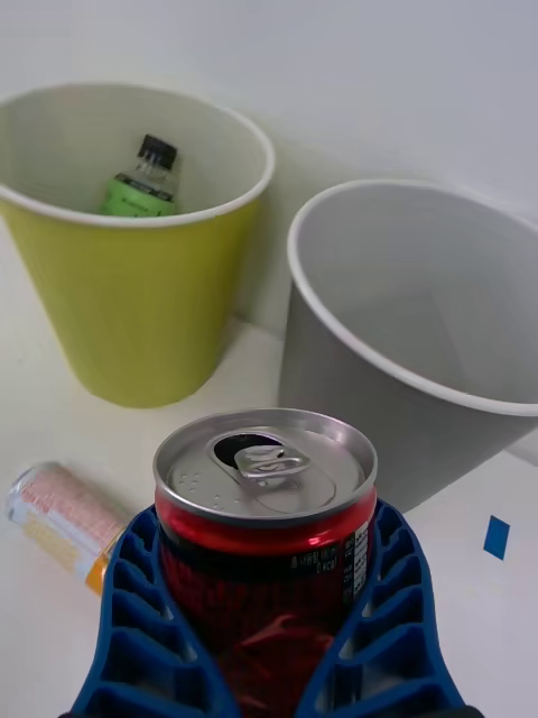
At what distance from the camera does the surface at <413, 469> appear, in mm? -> 285 millimetres
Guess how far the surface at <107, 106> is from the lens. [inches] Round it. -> 14 inches
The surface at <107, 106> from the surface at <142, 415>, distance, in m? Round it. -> 0.27 metres
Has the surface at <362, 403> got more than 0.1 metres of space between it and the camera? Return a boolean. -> true
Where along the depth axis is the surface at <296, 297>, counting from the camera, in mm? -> 255 millimetres
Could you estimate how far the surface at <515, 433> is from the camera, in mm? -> 227 millimetres
